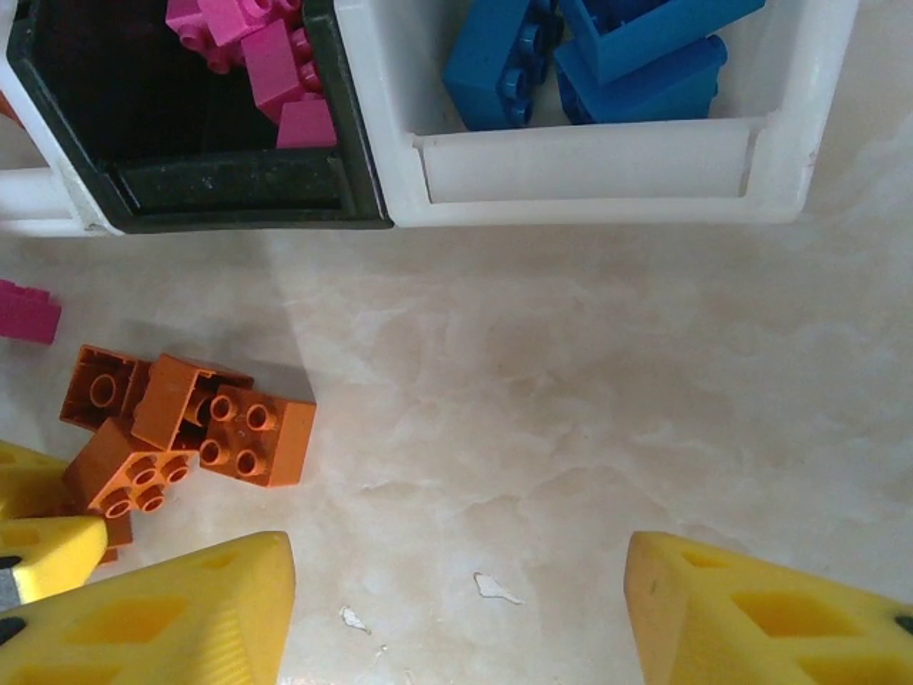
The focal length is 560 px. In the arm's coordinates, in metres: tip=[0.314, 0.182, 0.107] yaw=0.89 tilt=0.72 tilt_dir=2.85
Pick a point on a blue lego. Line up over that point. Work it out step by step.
Blue lego: at (500, 60)
Where the gripper would land: (553, 513)
Offset right in the image ≈ -0.004 m
Offset up in the image ≈ 0.141 m
Image right, in the arm's axes = (cos(yaw), sin(yaw)) = (cos(0.89), sin(0.89)) = (0.629, 0.777)
Image up, in the arm's axes = (-sin(yaw), cos(yaw)) = (-0.777, 0.629)
Move = offset right · image right + offset up · image up = -0.004 · (0.629, 0.777) + 0.141 · (-0.777, 0.629) = (-0.112, 0.086) m
Target = tip + move = (0.314, 0.182) + (-0.112, 0.086) = (0.202, 0.268) m
Distance to move = √((-0.112)² + 0.086²) = 0.141 m
Lined up before the move (within 0.02 m)? 0.141 ≥ 0.02, so no
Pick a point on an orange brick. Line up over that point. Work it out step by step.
Orange brick: at (258, 434)
Where the gripper would land: (553, 513)
Offset right in the image ≈ -0.100 m
Offset up in the image ≈ 0.026 m
Image right, in the arm's axes = (cos(yaw), sin(yaw)) = (cos(0.89), sin(0.89)) = (0.629, 0.777)
Image up, in the arm's axes = (-sin(yaw), cos(yaw)) = (-0.777, 0.629)
Move = offset right · image right + offset up · image up = -0.100 · (0.629, 0.777) + 0.026 · (-0.777, 0.629) = (-0.083, -0.061) m
Target = tip + move = (0.314, 0.182) + (-0.083, -0.061) = (0.231, 0.121) m
Distance to move = √((-0.083)² + (-0.061)²) = 0.103 m
Lined up before the move (within 0.02 m)? 0.103 ≥ 0.02, so no
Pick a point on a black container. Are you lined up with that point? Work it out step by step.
Black container: at (166, 139)
Where the gripper would land: (553, 513)
Offset right in the image ≈ -0.149 m
Offset up in the image ≈ 0.149 m
Image right, in the arm's axes = (cos(yaw), sin(yaw)) = (cos(0.89), sin(0.89)) = (0.629, 0.777)
Image up, in the arm's axes = (-sin(yaw), cos(yaw)) = (-0.777, 0.629)
Move = offset right · image right + offset up · image up = -0.149 · (0.629, 0.777) + 0.149 · (-0.777, 0.629) = (-0.209, -0.022) m
Target = tip + move = (0.314, 0.182) + (-0.209, -0.022) = (0.105, 0.160) m
Distance to move = √((-0.209)² + (-0.022)²) = 0.210 m
Lined up (within 0.02 m)? 0.210 ≥ 0.02, so no
